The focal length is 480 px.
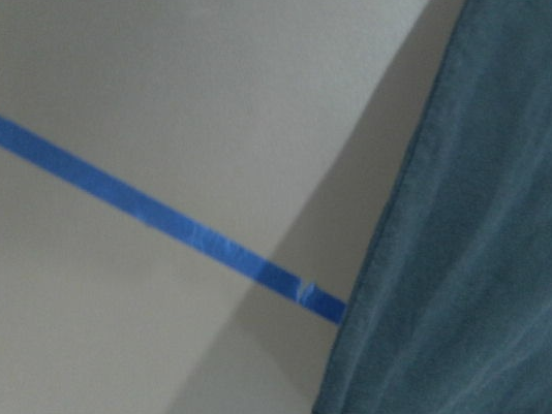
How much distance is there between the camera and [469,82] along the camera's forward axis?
200 millimetres

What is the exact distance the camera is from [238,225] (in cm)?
18.2

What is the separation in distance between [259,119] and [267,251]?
0.165ft

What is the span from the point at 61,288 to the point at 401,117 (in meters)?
0.145

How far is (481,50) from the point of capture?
0.200 metres

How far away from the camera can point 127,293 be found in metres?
0.179

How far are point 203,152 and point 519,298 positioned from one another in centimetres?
15.4

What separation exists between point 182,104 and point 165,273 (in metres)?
0.062

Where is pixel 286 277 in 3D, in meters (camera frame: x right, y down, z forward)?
(0.004, 0.028, 0.188)

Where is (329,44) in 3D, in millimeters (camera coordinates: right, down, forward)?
(21, -62, 186)

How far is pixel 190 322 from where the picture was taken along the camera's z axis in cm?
18.4

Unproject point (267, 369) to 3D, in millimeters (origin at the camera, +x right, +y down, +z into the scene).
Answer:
(-4, 65, 192)

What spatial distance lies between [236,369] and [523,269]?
5.30 inches

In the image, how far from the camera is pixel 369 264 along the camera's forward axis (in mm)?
192

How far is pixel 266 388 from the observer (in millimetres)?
192

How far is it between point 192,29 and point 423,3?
0.307 feet

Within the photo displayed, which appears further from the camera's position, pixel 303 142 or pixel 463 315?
pixel 463 315

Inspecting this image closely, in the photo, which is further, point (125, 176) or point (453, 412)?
point (453, 412)

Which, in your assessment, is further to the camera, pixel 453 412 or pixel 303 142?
pixel 453 412

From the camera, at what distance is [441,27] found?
0.197 metres

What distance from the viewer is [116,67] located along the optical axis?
170mm
